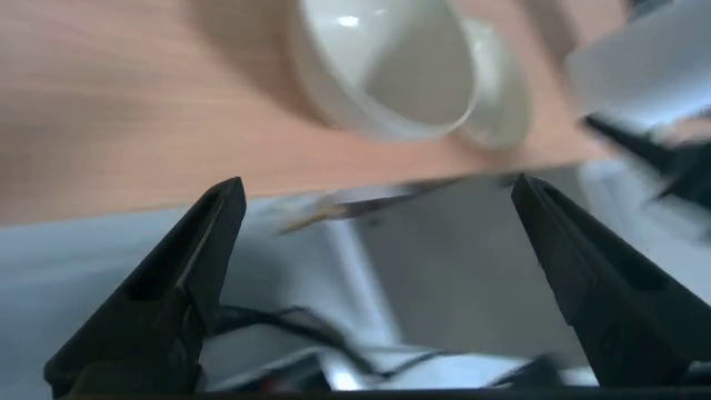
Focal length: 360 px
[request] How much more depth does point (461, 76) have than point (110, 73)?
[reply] 8.1 centimetres
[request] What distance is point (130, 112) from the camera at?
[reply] 18.1 centimetres
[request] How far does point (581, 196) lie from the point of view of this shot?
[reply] 55.4 centimetres
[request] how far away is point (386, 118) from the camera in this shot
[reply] 19.7 centimetres
